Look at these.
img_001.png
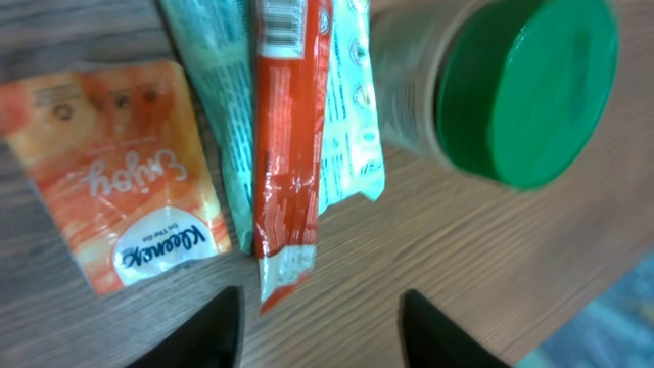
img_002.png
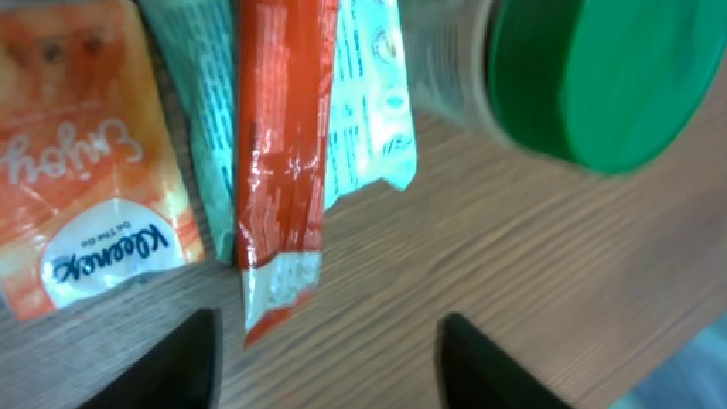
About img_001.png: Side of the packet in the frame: left.
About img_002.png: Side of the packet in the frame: left.
